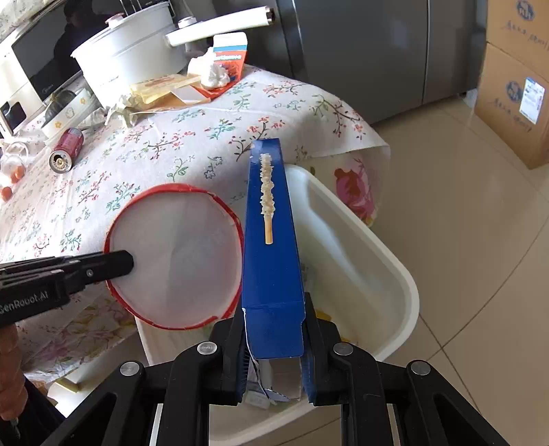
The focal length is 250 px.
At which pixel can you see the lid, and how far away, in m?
(178, 253), 0.180 m

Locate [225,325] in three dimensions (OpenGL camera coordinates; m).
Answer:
(-0.016, -0.031, -0.079)

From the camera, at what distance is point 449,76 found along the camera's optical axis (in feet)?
1.998

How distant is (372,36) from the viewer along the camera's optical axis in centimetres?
42.3

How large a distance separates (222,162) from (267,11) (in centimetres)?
31.0

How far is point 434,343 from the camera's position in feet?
1.190

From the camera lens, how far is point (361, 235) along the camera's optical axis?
215 mm

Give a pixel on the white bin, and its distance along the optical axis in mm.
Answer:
[395, 267], 190 mm

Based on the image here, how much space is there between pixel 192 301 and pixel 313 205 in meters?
0.158

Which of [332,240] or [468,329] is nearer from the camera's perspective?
[332,240]

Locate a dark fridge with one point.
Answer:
[360, 51]

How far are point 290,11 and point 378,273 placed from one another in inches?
18.76

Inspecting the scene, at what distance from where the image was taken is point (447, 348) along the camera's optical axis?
0.351 metres

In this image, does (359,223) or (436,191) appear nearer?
(359,223)

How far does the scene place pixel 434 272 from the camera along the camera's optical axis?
16.97 inches

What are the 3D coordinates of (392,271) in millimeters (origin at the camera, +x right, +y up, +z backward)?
(96, -33, -192)

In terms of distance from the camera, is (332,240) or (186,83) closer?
(332,240)

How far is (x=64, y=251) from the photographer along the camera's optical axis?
0.691ft

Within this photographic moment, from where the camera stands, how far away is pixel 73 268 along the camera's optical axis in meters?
0.140

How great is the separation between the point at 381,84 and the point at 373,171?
1.210 feet

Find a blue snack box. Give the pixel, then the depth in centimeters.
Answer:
(271, 267), 8.2 centimeters
